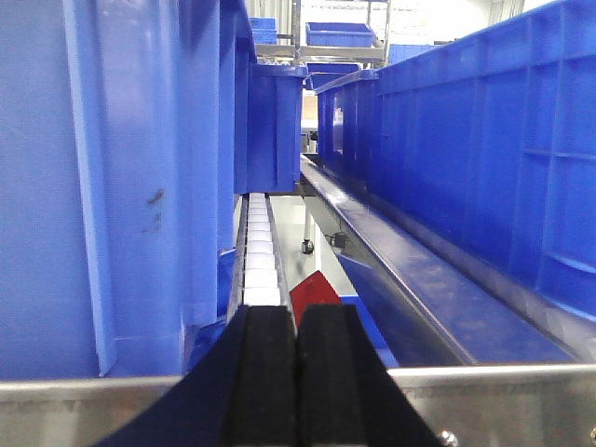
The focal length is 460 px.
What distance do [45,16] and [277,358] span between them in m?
0.119

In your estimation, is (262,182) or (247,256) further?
(262,182)

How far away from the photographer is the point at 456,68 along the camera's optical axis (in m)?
0.371

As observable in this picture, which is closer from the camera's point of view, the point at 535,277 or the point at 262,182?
the point at 535,277

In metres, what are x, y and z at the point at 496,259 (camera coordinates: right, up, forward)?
(0.142, -0.039, 0.315)

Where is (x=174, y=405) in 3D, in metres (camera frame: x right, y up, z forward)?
(-0.018, -0.033, 0.074)

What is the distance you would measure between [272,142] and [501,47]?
0.394m

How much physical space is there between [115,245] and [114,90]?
1.98 inches

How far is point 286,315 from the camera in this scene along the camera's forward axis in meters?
0.101

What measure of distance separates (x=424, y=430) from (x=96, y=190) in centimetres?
13.1

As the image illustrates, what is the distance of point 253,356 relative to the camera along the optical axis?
88 mm

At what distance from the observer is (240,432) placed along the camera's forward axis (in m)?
0.068

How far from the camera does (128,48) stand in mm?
141

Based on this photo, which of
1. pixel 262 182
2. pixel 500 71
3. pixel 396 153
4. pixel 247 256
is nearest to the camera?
pixel 500 71

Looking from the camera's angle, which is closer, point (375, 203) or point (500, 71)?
point (500, 71)

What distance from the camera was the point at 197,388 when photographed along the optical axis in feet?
0.256

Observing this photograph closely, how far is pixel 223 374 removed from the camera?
0.081 m

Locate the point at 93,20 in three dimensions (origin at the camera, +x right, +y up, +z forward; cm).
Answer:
(-5.7, 5.3, 13.6)

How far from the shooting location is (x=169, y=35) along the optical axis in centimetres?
14.5

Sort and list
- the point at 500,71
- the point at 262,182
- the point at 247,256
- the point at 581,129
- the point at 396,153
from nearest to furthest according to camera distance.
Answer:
the point at 581,129
the point at 500,71
the point at 247,256
the point at 396,153
the point at 262,182

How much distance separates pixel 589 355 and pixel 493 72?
183mm

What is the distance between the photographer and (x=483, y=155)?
12.97 inches

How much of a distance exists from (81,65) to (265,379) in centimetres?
11.1
